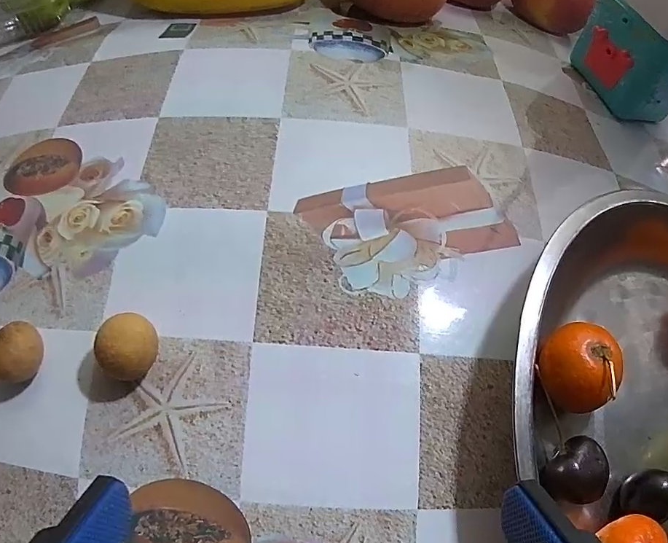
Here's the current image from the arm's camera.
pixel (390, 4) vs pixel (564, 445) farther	pixel (390, 4)
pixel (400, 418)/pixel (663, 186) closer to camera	pixel (400, 418)
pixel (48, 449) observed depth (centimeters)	14
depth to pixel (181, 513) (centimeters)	14
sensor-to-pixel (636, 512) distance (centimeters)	13
